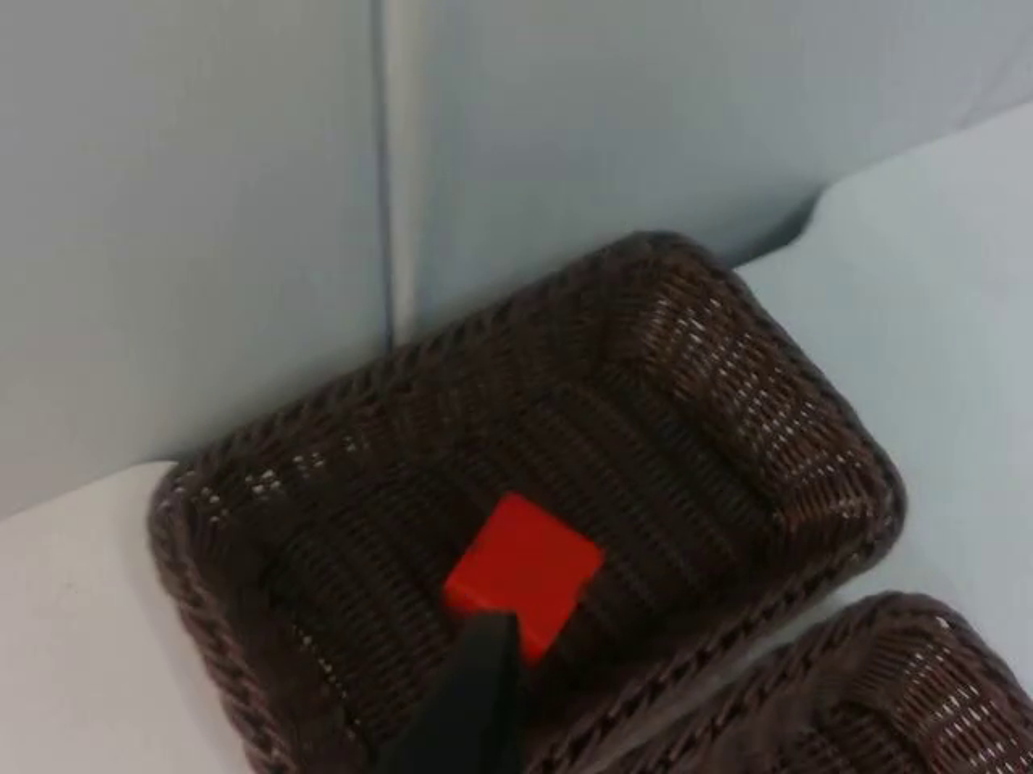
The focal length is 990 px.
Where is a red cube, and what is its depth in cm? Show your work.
Location: (523, 574)
Opposite edges: (473, 541), (574, 610)
Size in the image = √((574 − 473)² + (610 − 541)²) = 122 px
True size ≈ 5.0 cm
Depth = focal length × true size ÷ size in the image = 990 × 5.0 ÷ 122 = 40.6 cm
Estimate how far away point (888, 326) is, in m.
0.559
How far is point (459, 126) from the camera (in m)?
0.385
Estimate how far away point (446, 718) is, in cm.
8.9
